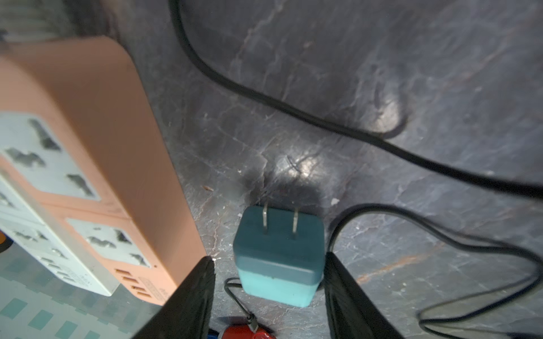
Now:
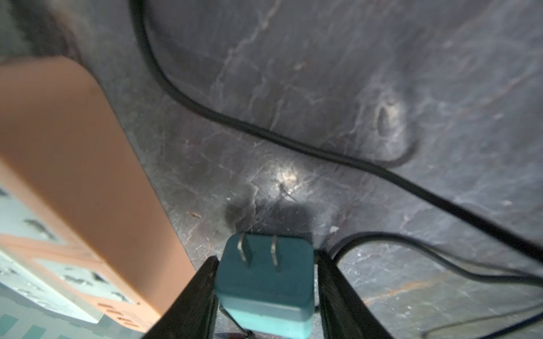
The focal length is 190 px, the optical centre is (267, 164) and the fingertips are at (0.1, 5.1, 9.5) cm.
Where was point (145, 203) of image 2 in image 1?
[165, 174]
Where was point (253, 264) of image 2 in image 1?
[270, 231]
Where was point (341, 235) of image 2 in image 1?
[341, 207]
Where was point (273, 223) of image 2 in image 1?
[279, 196]
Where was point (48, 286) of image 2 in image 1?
[71, 252]
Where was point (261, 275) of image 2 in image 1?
[277, 241]
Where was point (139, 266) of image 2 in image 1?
[158, 229]
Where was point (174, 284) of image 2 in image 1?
[186, 258]
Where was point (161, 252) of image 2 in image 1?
[176, 222]
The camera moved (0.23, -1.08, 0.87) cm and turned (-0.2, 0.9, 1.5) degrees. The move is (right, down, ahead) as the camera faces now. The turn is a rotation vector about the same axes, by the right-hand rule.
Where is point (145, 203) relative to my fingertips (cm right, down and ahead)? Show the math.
Match in image 1: (165, 174)
Lens distortion: small, but non-square pixels can throw off triangulation
Depth ≈ 8.4 cm
Right of the camera = (x - centre x) * depth / focal length = (145 - 267) * 8.4 / 190 = -5.4 cm
Down from the camera = (y - centre y) * depth / focal length = (203 - 164) * 8.4 / 190 = 1.7 cm
From the fingertips = (right, down, depth) - fingertips = (-5.4, 1.7, 8.4) - (0.1, 5.1, 9.5) = (-5.5, -3.4, -1.1) cm
Between the fingers? no
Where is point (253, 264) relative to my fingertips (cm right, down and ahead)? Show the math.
Match in image 1: (270, 231)
Lens distortion: small
With the camera's turn undone = (270, 231) rotated by (0.2, -0.9, -1.5) degrees = (269, 230)
Parallax in y = 230 - 264 = -34 px
Pixels from centre = 230 - 164 = 66 px
Depth = (focal length * move down - pixels from centre * move ahead) / parallax = (190 * (-1.08) - 66 * 0.87) / (-34) = (-205.2 - 57.42) / (-34) = -262.62 / (-34) = 7.7 cm
Right of the camera ≈ -0.6 cm
Down from the camera ≈ 3.8 cm
From the fingertips = (right, down, depth) - fingertips = (-0.6, 3.8, 7.7) - (0.1, 5.1, 9.5) = (-0.7, -1.3, -1.8) cm
Between the fingers? no
